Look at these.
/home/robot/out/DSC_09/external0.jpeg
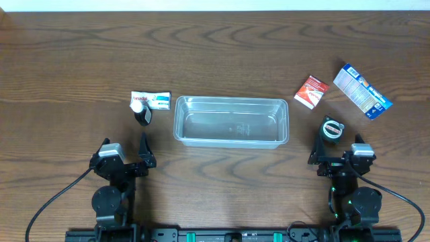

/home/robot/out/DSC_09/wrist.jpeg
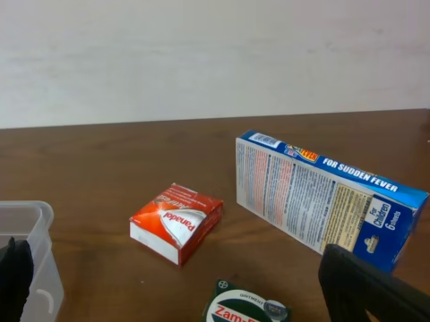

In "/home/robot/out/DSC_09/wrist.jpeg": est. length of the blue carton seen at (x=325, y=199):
169 mm.
